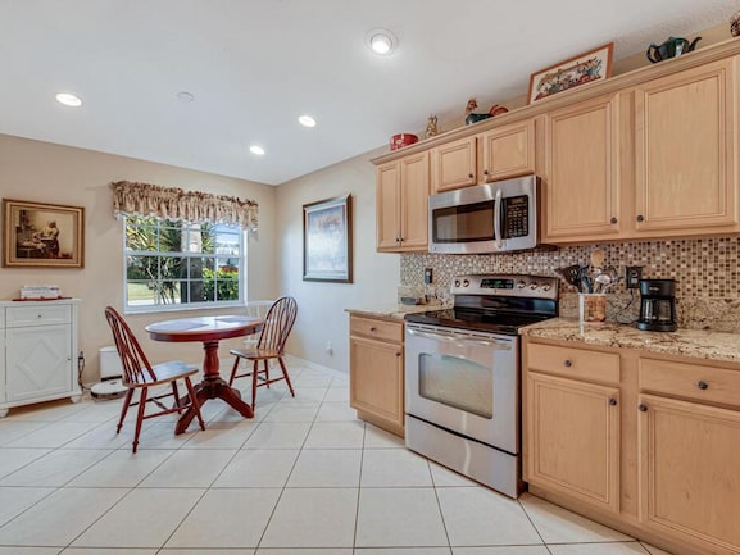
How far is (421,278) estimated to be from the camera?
3.12 m

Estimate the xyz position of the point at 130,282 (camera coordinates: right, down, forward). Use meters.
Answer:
(-2.61, 0.06, 4.00)

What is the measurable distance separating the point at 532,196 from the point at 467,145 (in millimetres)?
630

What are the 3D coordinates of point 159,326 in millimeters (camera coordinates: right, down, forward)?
(-1681, 391, 2932)

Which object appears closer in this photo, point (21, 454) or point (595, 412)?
point (595, 412)

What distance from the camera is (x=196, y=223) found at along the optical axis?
434cm

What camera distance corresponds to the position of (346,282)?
393 cm

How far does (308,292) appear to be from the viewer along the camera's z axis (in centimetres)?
449

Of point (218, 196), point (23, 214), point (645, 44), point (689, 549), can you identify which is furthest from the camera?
point (218, 196)

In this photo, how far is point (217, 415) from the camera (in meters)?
3.04

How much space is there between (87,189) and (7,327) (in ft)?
4.72

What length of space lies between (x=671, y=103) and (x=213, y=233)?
451 centimetres

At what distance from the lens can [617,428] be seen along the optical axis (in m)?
1.54

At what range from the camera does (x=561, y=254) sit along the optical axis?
88.5 inches

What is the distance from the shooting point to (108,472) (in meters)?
2.20

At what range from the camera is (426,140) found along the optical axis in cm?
262

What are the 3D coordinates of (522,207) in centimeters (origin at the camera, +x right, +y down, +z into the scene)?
(91, -42, 208)

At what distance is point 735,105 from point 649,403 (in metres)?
1.31

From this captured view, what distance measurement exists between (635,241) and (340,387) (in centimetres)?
287

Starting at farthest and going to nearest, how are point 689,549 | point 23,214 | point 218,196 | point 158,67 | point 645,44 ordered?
point 218,196, point 23,214, point 158,67, point 645,44, point 689,549

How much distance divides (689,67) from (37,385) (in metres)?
4.97

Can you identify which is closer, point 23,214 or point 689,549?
point 689,549
